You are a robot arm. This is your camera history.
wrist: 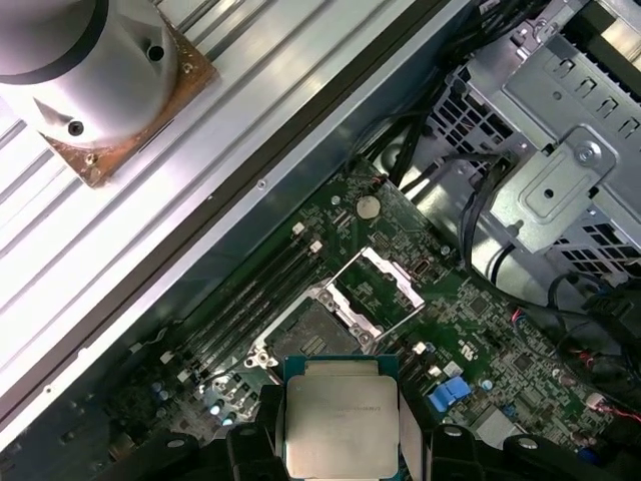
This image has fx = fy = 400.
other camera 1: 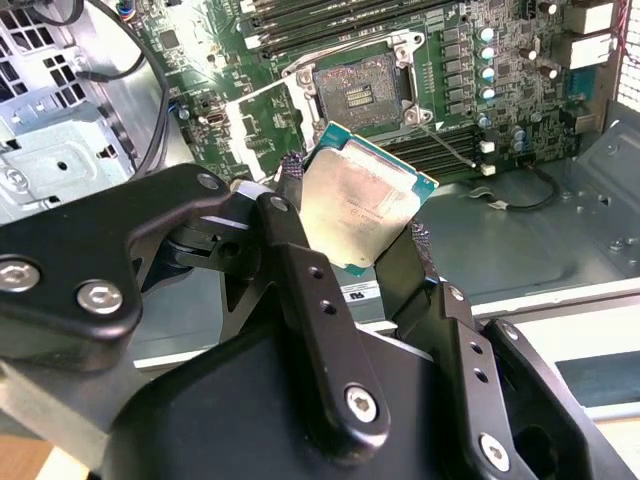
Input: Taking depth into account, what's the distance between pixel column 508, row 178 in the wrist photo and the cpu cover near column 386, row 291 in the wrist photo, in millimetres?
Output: Approximately 129 millimetres.
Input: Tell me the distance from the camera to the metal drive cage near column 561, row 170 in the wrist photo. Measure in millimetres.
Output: Approximately 254 millimetres.
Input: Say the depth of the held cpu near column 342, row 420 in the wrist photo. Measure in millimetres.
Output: Approximately 150 millimetres.
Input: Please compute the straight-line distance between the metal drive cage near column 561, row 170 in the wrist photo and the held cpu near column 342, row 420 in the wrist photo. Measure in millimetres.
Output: Approximately 213 millimetres.
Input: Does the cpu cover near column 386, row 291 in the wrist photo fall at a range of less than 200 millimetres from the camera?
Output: No.
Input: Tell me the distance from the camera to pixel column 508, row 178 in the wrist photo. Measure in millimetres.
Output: Approximately 259 millimetres.
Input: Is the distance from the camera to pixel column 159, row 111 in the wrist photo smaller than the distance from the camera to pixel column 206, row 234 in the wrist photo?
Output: No.
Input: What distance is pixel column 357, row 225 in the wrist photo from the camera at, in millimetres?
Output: Approximately 336 millimetres.
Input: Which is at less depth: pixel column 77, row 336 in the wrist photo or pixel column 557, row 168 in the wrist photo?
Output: Pixel column 77, row 336 in the wrist photo.
